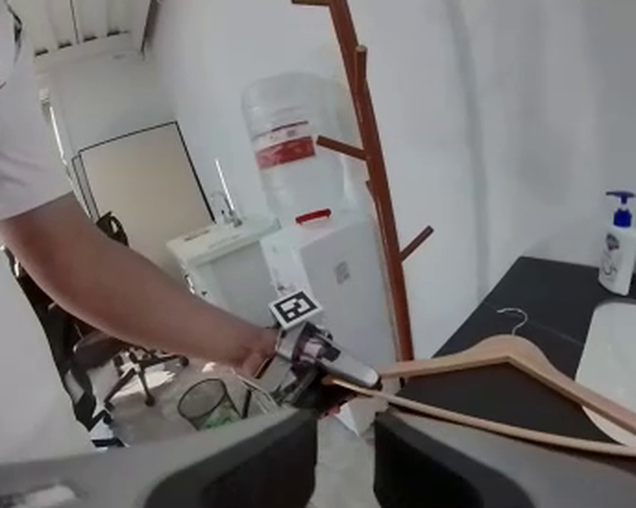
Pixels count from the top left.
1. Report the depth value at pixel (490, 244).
59.9 cm
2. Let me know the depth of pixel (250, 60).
109.1 cm
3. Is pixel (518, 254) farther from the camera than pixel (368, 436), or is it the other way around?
pixel (368, 436)
